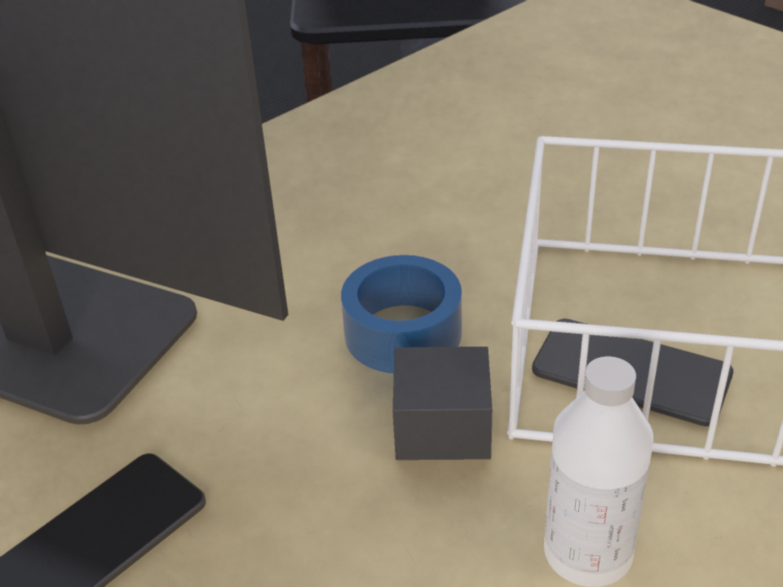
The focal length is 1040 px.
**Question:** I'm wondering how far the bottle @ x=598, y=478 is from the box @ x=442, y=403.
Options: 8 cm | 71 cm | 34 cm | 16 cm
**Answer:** 16 cm

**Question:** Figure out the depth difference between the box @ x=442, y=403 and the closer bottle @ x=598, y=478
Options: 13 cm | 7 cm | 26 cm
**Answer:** 13 cm

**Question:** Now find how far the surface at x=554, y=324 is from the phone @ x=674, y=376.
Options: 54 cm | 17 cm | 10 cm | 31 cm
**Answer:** 17 cm

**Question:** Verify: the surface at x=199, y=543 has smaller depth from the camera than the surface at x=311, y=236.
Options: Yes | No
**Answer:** Yes

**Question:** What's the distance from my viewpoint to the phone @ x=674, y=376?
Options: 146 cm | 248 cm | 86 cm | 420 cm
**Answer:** 86 cm

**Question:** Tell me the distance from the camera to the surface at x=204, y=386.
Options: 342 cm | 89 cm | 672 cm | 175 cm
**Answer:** 89 cm

